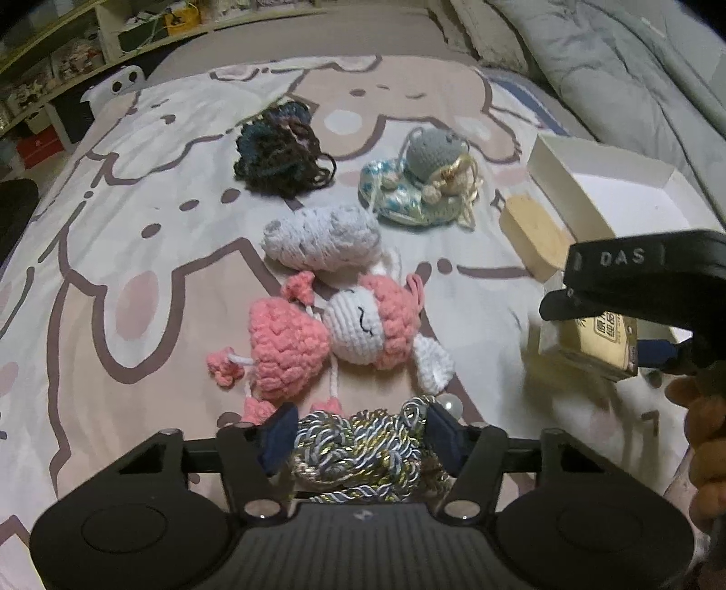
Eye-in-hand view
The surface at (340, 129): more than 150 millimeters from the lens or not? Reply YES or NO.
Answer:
YES
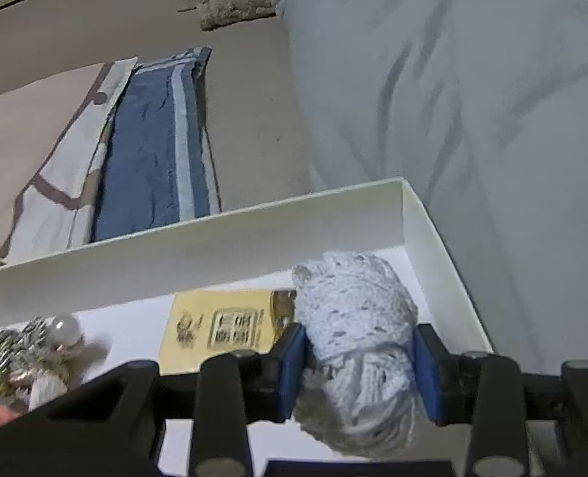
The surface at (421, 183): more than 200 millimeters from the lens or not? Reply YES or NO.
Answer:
YES
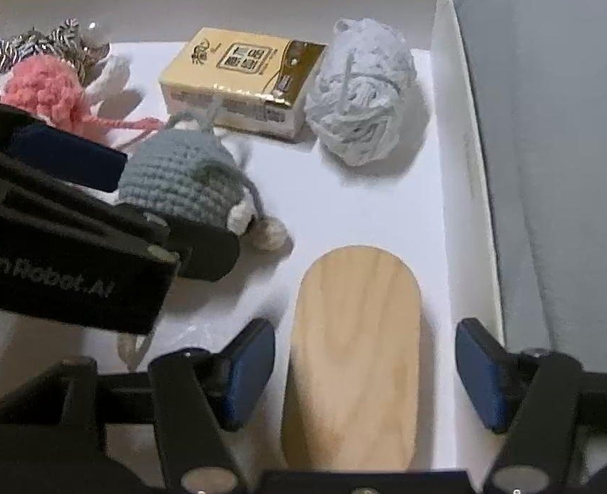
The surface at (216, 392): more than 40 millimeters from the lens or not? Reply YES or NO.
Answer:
YES
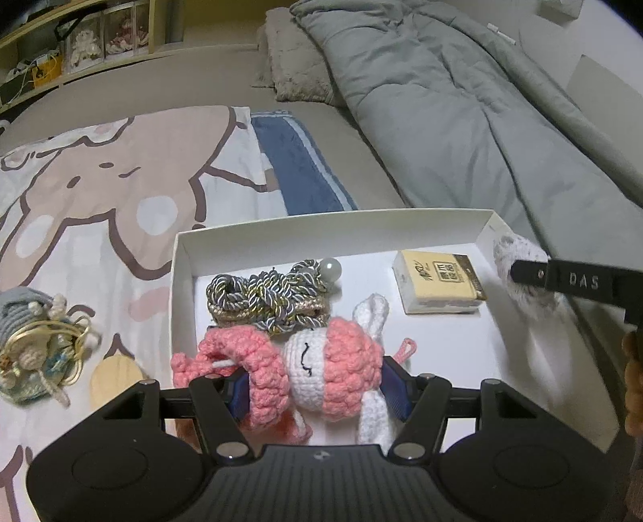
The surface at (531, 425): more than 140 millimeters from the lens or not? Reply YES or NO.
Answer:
NO
